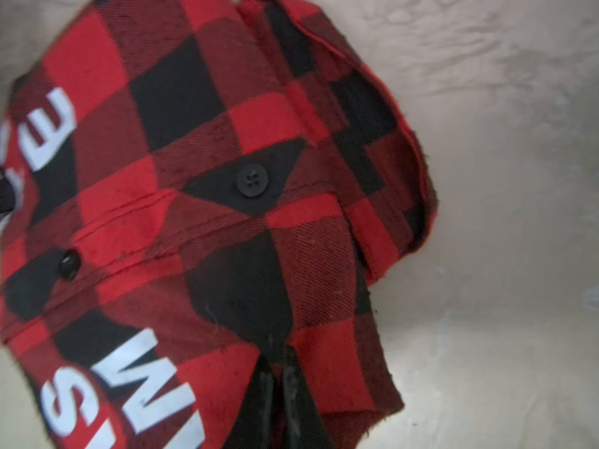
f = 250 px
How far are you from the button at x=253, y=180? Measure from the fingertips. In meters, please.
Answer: approx. 0.069 metres
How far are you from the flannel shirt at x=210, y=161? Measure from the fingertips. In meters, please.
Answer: approx. 0.085 metres
